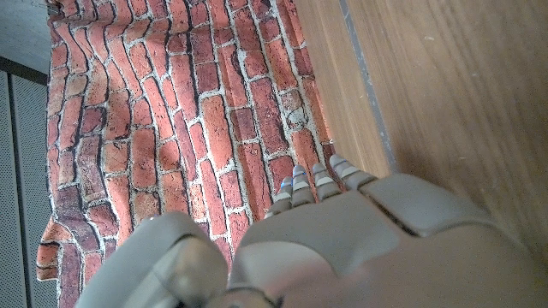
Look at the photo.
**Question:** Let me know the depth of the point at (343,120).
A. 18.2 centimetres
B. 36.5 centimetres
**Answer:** B. 36.5 centimetres

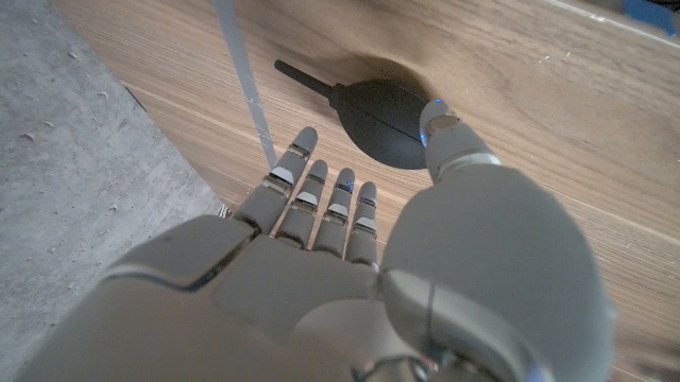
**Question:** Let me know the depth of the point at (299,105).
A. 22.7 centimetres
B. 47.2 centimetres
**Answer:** A. 22.7 centimetres

